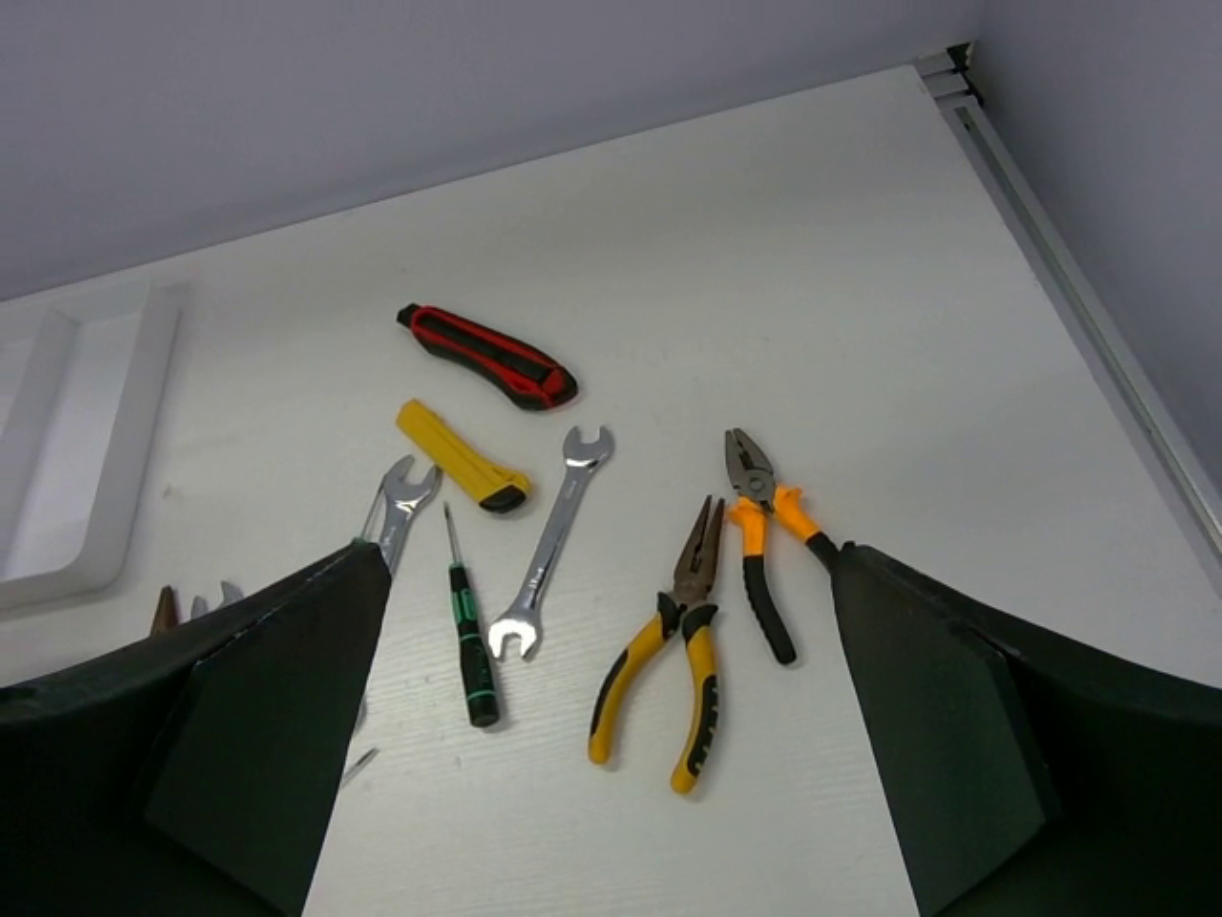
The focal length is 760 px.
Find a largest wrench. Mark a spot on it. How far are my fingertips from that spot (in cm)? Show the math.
Where the fingertips would meet: pixel (604, 561), depth ≈ 14.9 cm
Largest wrench: pixel (583, 457), depth ≈ 47.7 cm
Forward = object depth − fingertip depth = 47.7 − 14.9 = 32.8 cm
Right of the fingertips ≈ -1.3 cm
Down from the fingertips ≈ -2.0 cm
Total distance = √(forward² + right² + down²) = √(32.8² + (-1.3)² + (-2.0)²) = 32.9 cm
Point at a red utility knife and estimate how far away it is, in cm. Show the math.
Location: (537, 383)
Edge pixels: (476, 372), (500, 333)
Size in the image = √((500 − 476)² + (372 − 333)²) = 46 px
True size ≈ 3.2 cm
Depth = focal length × true size / size in the image = 760 × 3.2 / 46 = 52.9 cm
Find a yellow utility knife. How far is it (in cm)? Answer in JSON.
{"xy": [499, 488], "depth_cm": 46.5}
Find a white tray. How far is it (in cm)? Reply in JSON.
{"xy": [83, 354], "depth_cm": 62.5}
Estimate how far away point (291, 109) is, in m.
0.586
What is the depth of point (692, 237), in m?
0.553
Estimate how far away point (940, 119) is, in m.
0.561
